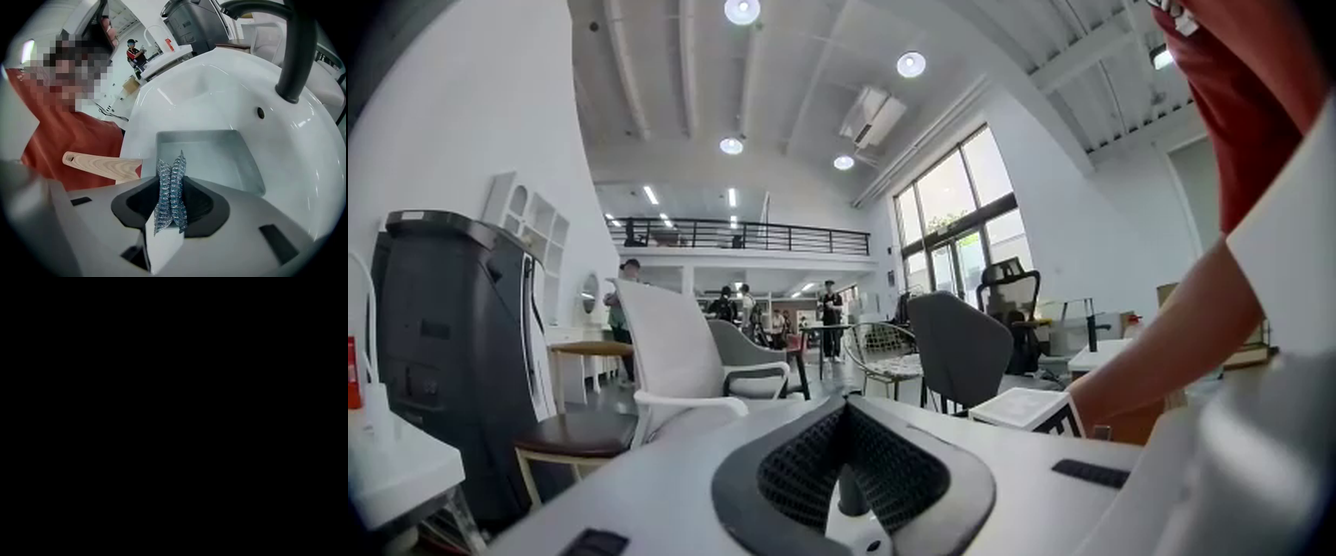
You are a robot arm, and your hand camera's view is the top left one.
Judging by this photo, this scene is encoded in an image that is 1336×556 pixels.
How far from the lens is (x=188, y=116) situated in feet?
0.86

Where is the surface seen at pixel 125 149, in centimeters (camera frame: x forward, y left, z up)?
(16.5, 10.4, -2.7)

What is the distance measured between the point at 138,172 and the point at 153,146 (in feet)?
0.18

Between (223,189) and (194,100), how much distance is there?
0.28 m

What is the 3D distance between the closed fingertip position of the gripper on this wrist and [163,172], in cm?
1.0

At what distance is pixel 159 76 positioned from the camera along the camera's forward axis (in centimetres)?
31.0

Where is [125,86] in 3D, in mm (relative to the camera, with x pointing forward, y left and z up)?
(3641, 2578, 2748)

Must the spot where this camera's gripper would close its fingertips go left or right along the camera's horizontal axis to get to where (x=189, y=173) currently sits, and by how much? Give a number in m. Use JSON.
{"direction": "right", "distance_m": 0.042}

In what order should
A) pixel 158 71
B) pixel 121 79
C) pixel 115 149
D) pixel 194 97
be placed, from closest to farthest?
1. pixel 115 149
2. pixel 194 97
3. pixel 158 71
4. pixel 121 79

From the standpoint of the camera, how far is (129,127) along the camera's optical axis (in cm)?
20.3

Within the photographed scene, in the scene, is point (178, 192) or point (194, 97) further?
point (194, 97)

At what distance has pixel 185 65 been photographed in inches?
9.80

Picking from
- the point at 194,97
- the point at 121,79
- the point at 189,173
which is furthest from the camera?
the point at 121,79

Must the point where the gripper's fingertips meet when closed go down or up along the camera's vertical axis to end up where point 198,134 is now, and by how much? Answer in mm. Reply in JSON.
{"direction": "up", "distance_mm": 60}

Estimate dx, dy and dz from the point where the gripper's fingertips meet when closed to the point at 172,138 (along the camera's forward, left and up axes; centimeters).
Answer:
(7.1, -0.6, 4.9)

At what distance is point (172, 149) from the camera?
17.7 cm

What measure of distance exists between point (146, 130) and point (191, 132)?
4.01 inches

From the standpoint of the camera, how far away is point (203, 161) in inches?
6.63

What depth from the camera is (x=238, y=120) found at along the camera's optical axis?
0.522 ft

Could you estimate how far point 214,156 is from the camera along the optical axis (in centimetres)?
17.0

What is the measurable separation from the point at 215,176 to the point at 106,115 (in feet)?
10.45

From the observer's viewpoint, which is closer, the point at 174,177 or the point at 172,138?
the point at 174,177

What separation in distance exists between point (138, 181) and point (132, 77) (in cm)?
501.7

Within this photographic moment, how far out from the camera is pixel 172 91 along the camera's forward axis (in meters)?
0.28

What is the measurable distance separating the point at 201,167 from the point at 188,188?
9.2 cm

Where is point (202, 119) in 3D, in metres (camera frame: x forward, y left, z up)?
(0.233, -0.089, 0.051)

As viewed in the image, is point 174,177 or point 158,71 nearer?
point 174,177
